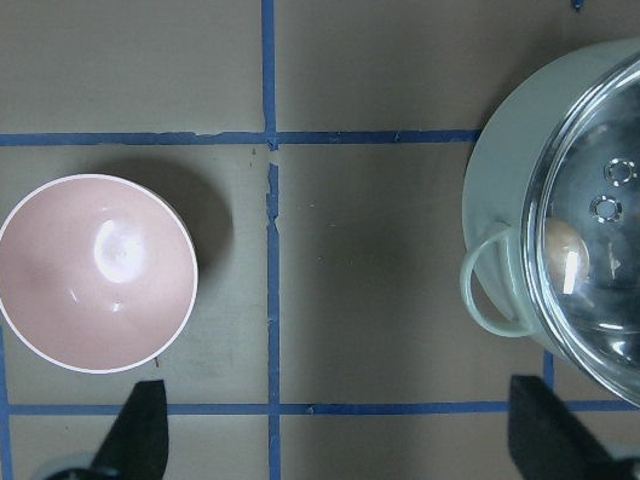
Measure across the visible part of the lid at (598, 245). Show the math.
Real size: about 18.7 cm
Edges: (598, 82), (598, 380)
Size in pixels = 380 - 82 = 298 px
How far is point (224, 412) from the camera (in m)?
0.495
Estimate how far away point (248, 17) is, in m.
0.450
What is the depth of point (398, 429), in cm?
49.6
